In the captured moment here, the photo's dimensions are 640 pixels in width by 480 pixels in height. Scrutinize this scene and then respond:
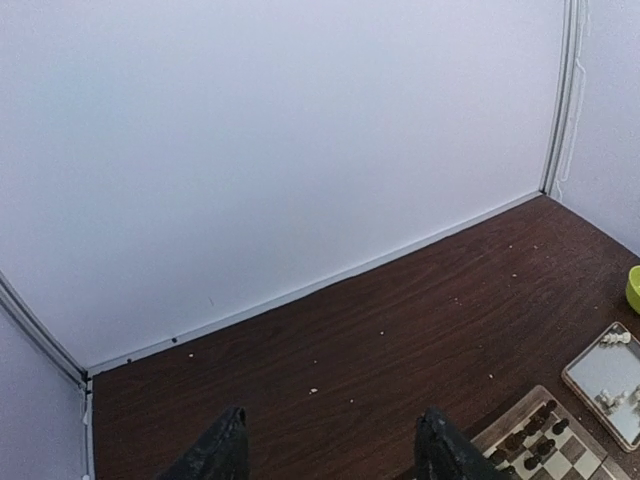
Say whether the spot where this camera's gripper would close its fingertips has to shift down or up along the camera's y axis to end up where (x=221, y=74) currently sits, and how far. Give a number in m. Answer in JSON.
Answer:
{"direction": "up", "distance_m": 0.273}

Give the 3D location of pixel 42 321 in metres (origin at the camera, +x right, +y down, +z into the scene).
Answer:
(-0.478, 0.119, 0.413)

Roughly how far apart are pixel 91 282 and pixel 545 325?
72.3 cm

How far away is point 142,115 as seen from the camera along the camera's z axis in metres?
0.35

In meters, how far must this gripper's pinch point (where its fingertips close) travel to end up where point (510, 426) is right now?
0.36

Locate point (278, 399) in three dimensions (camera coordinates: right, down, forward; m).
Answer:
(-0.070, 0.207, 0.433)

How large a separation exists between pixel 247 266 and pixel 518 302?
1.518 ft

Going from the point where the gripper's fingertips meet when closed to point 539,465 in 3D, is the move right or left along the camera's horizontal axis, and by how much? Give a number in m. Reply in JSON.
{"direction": "right", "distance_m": 0.244}

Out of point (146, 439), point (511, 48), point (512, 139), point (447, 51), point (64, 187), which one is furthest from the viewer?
point (512, 139)

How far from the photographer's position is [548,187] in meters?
0.79

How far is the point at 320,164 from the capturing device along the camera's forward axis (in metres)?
0.50

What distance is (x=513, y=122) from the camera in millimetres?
628

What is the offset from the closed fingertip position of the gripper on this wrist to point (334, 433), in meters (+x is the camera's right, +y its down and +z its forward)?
(0.006, 0.181, 0.294)

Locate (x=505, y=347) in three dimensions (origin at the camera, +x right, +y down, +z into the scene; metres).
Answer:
(0.267, 0.148, 0.449)

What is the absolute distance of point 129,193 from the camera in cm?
39.4

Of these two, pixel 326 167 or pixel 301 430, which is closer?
pixel 301 430

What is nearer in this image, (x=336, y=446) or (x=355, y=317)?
(x=336, y=446)

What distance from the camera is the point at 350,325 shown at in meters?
0.52

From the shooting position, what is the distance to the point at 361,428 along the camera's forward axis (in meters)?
0.39

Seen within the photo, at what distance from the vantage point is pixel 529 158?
71.6 centimetres

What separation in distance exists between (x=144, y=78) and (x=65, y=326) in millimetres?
416

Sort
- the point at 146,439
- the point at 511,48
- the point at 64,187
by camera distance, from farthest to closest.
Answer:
the point at 511,48 → the point at 146,439 → the point at 64,187

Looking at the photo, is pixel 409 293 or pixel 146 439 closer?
pixel 146 439

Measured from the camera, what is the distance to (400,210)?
2.025 ft

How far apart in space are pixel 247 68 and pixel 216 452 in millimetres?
425

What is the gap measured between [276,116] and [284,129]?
0.02 meters

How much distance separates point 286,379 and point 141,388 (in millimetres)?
243
